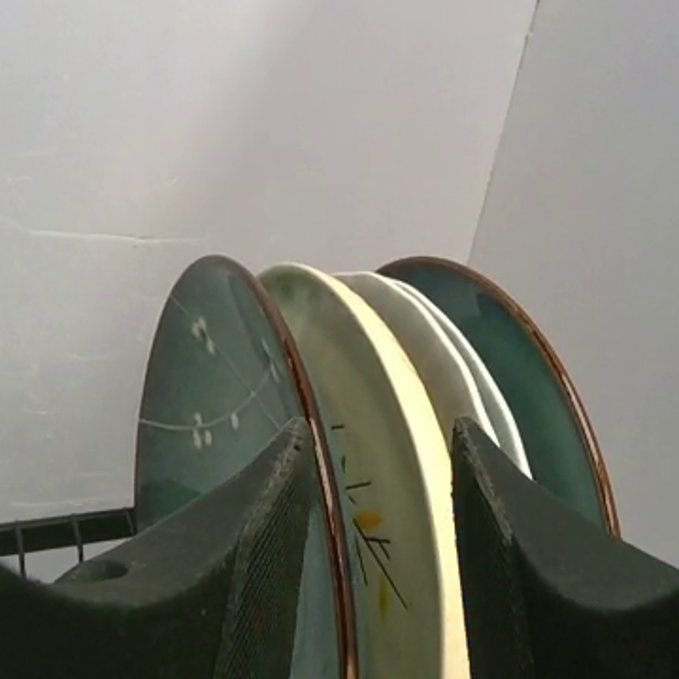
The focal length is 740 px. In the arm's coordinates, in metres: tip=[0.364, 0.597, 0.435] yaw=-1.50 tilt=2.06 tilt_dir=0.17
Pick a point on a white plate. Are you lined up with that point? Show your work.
White plate: at (372, 395)
Going straight down, the gripper lands at: (332, 653)
Gap right in the picture ≈ 0.001 m
Gap up in the picture ≈ 0.056 m
Picture right, in the arm's axes = (cos(yaw), sin(yaw)) = (cos(-1.50), sin(-1.50)) = (0.071, -0.997)
Picture up, in the arm's axes = (-sin(yaw), cos(yaw)) = (0.997, 0.071)
Move = gap right × picture right + gap up × picture up = 0.001 × (0.071, -0.997) + 0.056 × (0.997, 0.071) = (0.056, 0.003) m
Target = tip + move = (0.364, 0.597) + (0.056, 0.003) = (0.420, 0.600) m
Length of the move = √(0.056² + 0.003²) = 0.056 m
Lined up (within 0.02 m)? 0.056 ≥ 0.02, so no
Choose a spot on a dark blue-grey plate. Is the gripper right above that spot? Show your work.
Dark blue-grey plate: at (506, 338)
Going straight down, the gripper lands at: (332, 653)
Gap right in the picture ≈ 0.040 m
Gap up in the picture ≈ 0.085 m
Picture right, in the arm's axes = (cos(yaw), sin(yaw)) = (cos(-1.50), sin(-1.50)) = (0.071, -0.997)
Picture up, in the arm's axes = (-sin(yaw), cos(yaw)) = (0.997, 0.071)
Move = gap right × picture right + gap up × picture up = 0.040 × (0.071, -0.997) + 0.085 × (0.997, 0.071) = (0.088, -0.034) m
Target = tip + move = (0.364, 0.597) + (0.088, -0.034) = (0.452, 0.563) m
Length of the move = √(0.088² + (-0.034)²) = 0.094 m
Lined up (within 0.02 m)? 0.094 ≥ 0.02, so no
